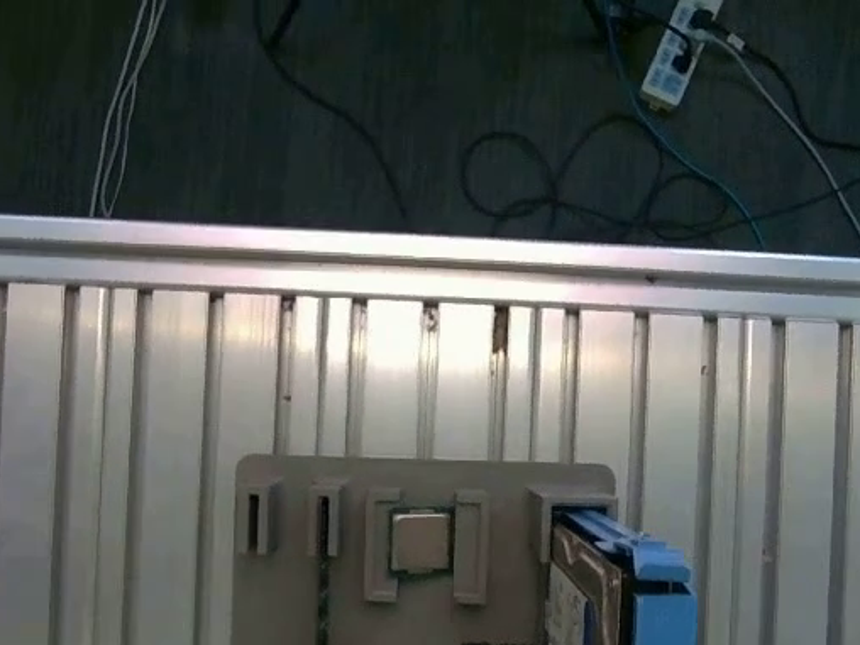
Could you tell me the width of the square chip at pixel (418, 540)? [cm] 3 cm
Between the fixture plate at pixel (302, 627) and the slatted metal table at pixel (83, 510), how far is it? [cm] 14 cm
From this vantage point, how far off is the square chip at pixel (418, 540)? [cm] 36 cm
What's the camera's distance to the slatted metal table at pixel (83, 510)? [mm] 369 mm
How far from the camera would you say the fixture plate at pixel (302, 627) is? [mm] 363 mm
